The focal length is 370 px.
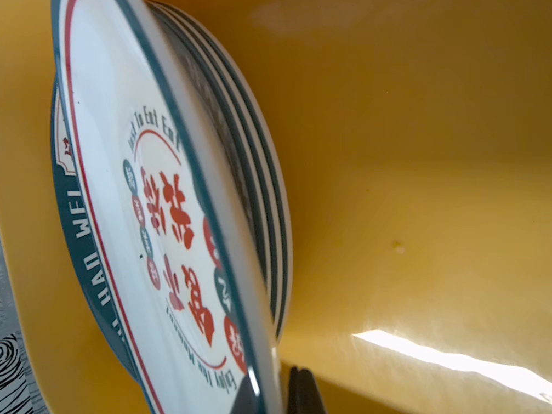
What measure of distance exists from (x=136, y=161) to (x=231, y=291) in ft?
0.349

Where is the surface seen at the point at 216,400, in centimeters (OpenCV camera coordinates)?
(-2.3, 7.1, 15.1)

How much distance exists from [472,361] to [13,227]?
270 mm

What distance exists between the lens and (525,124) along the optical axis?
107mm

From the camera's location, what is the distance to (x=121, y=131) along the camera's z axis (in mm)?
154

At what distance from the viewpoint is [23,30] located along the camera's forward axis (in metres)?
0.200

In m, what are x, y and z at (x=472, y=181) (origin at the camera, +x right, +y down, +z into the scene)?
(0.064, -0.008, 0.120)

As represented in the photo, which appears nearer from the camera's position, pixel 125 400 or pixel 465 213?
pixel 465 213

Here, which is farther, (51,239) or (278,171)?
(51,239)

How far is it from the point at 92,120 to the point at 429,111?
0.486ft

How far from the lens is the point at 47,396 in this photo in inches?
10.05

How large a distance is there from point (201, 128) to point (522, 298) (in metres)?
0.114

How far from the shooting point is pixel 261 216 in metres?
0.126

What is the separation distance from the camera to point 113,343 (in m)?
0.250

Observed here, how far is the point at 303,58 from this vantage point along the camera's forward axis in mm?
146

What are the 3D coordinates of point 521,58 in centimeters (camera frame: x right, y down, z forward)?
(7.0, -4.0, 10.3)

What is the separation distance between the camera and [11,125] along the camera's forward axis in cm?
23.5

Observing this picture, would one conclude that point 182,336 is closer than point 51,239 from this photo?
Yes

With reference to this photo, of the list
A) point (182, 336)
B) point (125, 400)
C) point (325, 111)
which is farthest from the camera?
point (125, 400)

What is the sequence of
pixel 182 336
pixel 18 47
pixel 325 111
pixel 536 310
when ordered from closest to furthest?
1. pixel 536 310
2. pixel 325 111
3. pixel 182 336
4. pixel 18 47

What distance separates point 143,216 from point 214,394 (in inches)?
3.02

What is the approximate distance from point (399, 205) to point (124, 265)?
153 millimetres

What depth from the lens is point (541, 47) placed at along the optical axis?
0.327 ft
